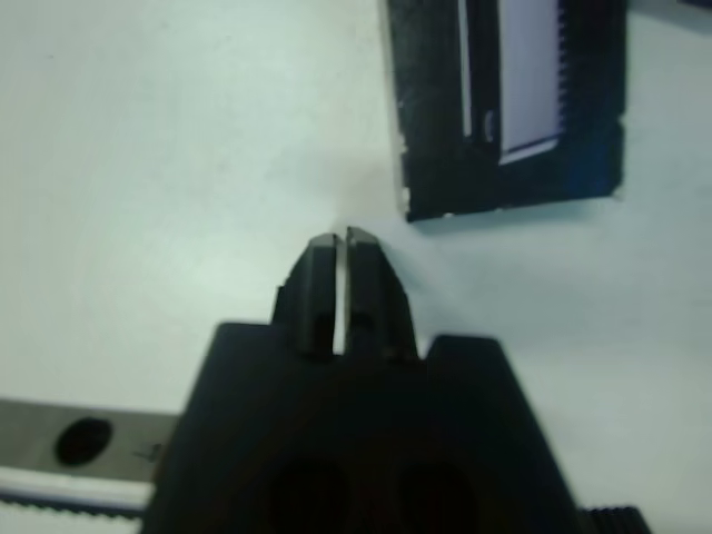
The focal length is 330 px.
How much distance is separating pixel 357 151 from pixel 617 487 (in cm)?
17.3

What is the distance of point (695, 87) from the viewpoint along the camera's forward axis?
3.67 inches

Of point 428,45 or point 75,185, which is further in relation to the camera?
point 75,185

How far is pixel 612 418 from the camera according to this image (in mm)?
125

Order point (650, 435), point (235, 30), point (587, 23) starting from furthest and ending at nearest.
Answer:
point (650, 435)
point (235, 30)
point (587, 23)

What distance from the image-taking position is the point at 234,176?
11.6cm

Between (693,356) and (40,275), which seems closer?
(693,356)

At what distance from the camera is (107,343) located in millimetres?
140

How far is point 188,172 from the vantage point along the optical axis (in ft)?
0.39

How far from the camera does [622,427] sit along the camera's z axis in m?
0.12

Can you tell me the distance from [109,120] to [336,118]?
8.1 centimetres

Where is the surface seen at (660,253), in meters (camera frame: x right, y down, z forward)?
(0.108, -0.005, 0.107)

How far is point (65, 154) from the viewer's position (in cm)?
12.0

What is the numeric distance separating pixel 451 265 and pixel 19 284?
0.18 metres

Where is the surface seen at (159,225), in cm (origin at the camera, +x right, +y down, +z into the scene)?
(-6.7, -1.6, 12.4)

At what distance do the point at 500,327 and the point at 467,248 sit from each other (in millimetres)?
33

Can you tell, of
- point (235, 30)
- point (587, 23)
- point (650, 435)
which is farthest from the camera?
point (650, 435)

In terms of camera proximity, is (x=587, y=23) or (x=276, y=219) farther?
(x=276, y=219)

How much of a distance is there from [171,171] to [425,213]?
0.295 ft

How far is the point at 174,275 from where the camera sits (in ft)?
0.42

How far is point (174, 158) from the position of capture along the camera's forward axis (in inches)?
4.59

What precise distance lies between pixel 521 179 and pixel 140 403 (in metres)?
0.17

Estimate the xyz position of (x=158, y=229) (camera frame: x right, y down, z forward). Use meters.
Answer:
(-0.067, -0.015, 0.124)
